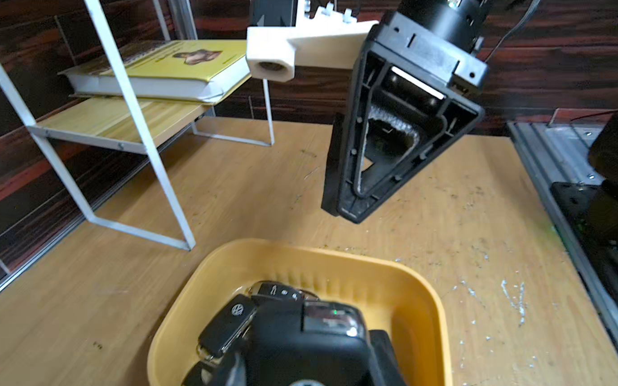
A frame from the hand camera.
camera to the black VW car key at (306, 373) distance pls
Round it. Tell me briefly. Roughly 7 cm from the viewpoint.
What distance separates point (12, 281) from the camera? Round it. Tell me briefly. Around 41 cm.
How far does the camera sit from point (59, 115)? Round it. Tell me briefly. The camera is 39 cm from point (59, 115).
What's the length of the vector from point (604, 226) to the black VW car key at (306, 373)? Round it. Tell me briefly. I'd say 49 cm.
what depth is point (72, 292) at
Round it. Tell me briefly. About 39 cm.
